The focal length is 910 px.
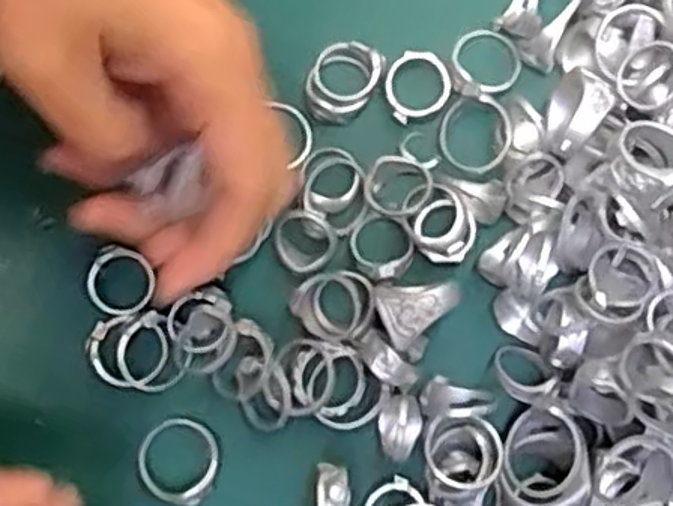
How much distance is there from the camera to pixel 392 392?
29.0 centimetres

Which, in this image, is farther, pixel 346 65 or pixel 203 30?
pixel 346 65

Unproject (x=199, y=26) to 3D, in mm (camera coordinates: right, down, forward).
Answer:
(-34, -55, 220)

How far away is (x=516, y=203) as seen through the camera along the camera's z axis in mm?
294

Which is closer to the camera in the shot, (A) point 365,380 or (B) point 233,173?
(B) point 233,173

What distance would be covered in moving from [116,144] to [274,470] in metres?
0.122

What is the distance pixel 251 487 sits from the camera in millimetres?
303

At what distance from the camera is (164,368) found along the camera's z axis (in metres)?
0.301

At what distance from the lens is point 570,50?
0.974ft

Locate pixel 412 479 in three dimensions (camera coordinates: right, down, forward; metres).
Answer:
(0.024, 0.070, 0.292)

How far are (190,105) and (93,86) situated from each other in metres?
0.024

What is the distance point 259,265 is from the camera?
1.002ft

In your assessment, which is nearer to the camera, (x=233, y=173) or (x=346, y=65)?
(x=233, y=173)

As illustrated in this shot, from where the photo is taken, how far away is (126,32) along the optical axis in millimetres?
218

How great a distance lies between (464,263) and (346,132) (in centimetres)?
5.9

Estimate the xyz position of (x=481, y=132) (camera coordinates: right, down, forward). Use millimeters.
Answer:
(50, -41, 307)

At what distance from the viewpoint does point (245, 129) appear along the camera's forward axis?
232mm

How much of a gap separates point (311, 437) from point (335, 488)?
2.6cm

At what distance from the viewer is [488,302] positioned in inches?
11.81

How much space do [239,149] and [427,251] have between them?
84mm

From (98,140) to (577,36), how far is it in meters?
0.158
